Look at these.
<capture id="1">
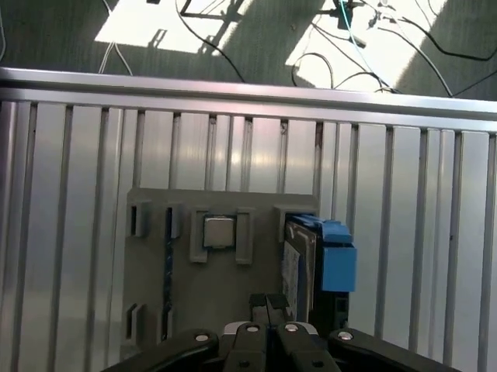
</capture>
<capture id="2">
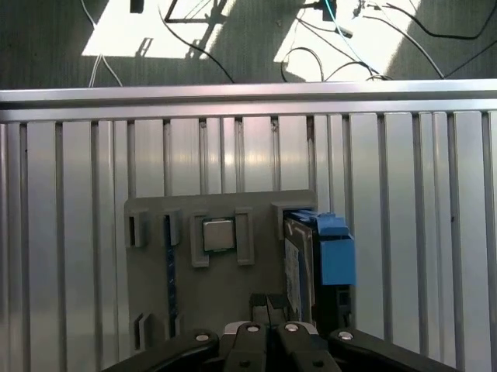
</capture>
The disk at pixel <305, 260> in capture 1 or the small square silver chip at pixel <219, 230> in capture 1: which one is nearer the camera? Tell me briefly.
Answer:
The disk, by the look of it.
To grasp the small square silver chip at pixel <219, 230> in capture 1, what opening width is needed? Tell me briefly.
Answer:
I'd estimate 32 millimeters.
